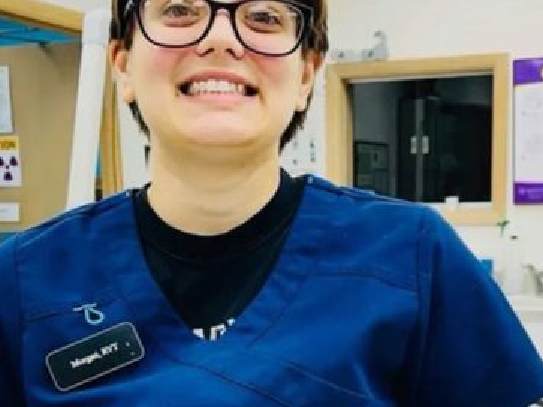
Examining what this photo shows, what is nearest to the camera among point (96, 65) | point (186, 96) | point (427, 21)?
point (186, 96)

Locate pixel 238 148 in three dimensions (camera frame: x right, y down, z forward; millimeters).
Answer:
(-36, -59, 829)

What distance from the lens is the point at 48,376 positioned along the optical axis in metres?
0.84

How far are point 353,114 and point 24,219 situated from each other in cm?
165

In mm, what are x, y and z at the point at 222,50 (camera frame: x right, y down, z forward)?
(-52, -161, 804)

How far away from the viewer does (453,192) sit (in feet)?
12.1

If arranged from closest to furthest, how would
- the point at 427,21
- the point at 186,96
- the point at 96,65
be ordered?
the point at 186,96 → the point at 96,65 → the point at 427,21

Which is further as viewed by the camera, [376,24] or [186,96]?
[376,24]

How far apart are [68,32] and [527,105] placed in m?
1.92

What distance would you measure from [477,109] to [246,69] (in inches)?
116

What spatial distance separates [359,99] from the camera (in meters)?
3.85

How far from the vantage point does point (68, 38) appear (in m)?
3.09

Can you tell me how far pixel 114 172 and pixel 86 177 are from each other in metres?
2.12

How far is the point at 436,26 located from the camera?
11.3 ft

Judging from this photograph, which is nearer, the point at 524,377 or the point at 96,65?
the point at 524,377

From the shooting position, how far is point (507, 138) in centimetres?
336

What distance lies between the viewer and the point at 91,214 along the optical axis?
96 cm

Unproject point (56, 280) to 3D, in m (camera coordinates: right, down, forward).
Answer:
(-0.25, 0.09, 0.90)

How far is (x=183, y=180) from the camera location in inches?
34.7

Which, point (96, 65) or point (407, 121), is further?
point (407, 121)

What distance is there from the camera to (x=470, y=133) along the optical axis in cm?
366

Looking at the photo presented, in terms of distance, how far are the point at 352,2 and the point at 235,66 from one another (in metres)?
2.92

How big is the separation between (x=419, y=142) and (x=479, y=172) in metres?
0.35
